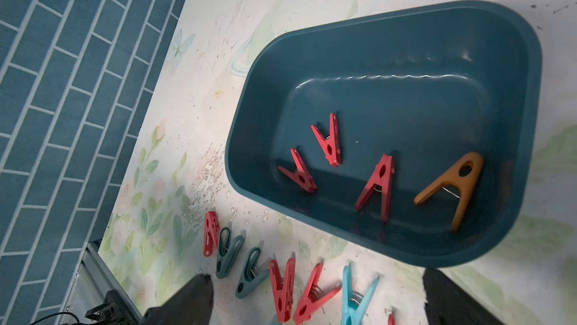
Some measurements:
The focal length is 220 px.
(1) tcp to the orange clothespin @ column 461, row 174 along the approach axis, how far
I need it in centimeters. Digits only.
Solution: 8.7
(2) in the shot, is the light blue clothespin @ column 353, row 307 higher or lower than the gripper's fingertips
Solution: Lower
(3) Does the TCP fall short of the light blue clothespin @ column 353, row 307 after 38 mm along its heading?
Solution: Yes
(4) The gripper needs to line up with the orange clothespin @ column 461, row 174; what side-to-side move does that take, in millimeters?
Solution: right 117
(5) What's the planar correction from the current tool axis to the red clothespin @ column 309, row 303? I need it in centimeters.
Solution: left 0.3, down 12.5
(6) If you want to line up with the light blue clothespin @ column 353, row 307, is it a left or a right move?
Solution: right
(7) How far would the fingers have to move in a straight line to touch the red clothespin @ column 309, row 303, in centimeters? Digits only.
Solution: 14.1
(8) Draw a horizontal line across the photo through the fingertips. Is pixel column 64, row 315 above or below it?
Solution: Below
